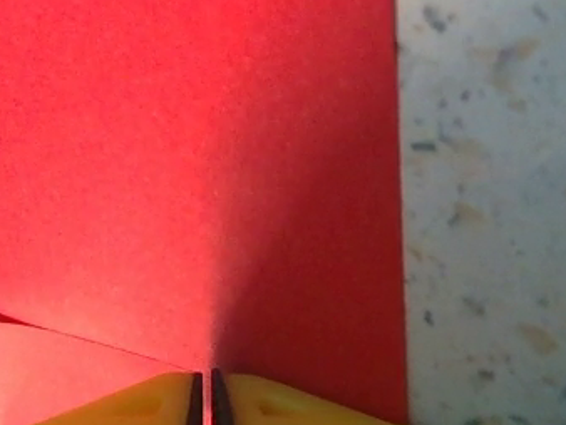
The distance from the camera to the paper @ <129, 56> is eighty-six millimetres.
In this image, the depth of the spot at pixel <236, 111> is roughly seventy-eight millimetres.
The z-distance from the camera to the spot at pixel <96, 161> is ninety-eight millimetres.
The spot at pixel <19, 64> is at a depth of one hundred three millimetres.
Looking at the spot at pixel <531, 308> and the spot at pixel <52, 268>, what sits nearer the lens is the spot at pixel <531, 308>.
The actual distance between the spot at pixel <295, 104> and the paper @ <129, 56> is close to twenty-seven millimetres.
